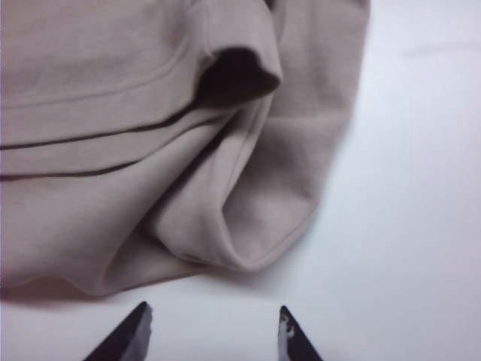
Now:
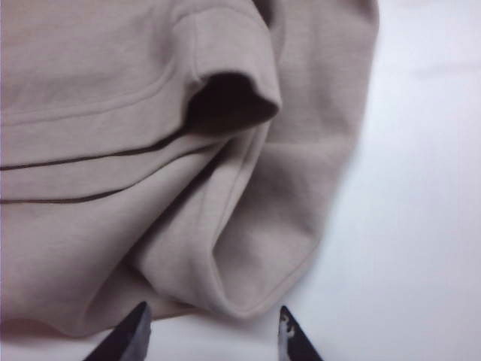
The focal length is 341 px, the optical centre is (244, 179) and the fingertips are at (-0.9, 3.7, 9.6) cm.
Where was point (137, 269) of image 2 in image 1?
[153, 234]
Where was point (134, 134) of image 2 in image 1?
[147, 111]
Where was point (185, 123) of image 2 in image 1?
[196, 97]
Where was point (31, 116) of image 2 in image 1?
[50, 98]
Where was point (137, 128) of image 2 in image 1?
[151, 106]
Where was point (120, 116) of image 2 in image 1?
[134, 95]
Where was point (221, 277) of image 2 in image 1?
[229, 232]
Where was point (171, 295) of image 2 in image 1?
[185, 253]
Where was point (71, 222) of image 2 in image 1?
[89, 192]
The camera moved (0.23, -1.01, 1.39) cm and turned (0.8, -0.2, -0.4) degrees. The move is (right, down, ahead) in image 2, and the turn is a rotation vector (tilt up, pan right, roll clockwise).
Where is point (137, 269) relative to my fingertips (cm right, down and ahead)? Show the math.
Same point in image 1: (153, 234)
Lens distortion: small
Without the rotation = (153, 234) rotated by (-0.8, 0.2, 0.4) degrees = (154, 238)
Shift in y = 238 − 269 = -31 px
Pixels from centre = 238 − 179 = 59 px
Depth = (focal length × move down − pixels from centre × move ahead) / shift = (341 × (-1.01) − 59 × 1.39) / (-31) = (-344.41 − 82.01) / (-31) = -426.42 / (-31) = 13.8 cm
Right of the camera = (x − centre x) × depth / focal length = (137 − 244) × 13.8 / 341 = -4.3 cm
Down from the camera = (y − centre y) × depth / focal length = (269 − 179) × 13.8 / 341 = 3.6 cm
Offset = (right, down, depth) − fingertips = (-4.3, 3.6, 13.8) − (-0.9, 3.7, 9.6) = (-3.4, -0.1, 4.2) cm
Between the fingers? no
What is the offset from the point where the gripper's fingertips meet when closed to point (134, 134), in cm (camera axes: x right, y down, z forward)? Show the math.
Same point in image 1: (147, 111)
Lens distortion: small
Without the rotation = (147, 111) rotated by (-0.8, 0.2, 0.4) degrees = (149, 115)
Shift in y = 115 − 134 = -19 px
Pixels from centre = 115 − 179 = -64 px
Depth = (focal length × move down − pixels from centre × move ahead) / shift = (341 × (-1.01) − (-64) × 1.39) / (-19) = (-344.41 − (-88.96)) / (-19) = -255.45 / (-19) = 13.4 cm
Right of the camera = (x − centre x) × depth / focal length = (134 − 244) × 13.4 / 341 = -4.3 cm
Down from the camera = (y − centre y) × depth / focal length = (134 − 179) × 13.4 / 341 = -1.8 cm
Offset = (right, down, depth) − fingertips = (-4.3, -1.8, 13.4) − (-0.9, 3.7, 9.6) = (-3.4, -5.5, 3.8) cm
Between the fingers? no
